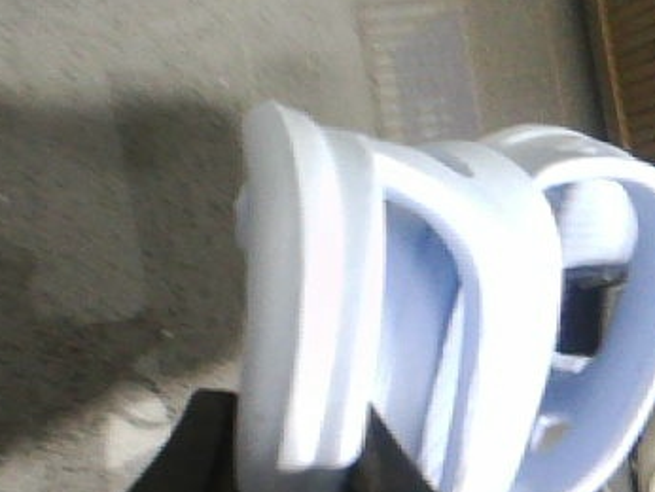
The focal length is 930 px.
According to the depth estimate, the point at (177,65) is 38.6 centimetres from the camera.
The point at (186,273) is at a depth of 36.7 centimetres.
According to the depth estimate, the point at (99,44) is 33.9 centimetres from the camera.
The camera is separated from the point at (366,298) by 10.5 centimetres.
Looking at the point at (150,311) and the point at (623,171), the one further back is the point at (150,311).
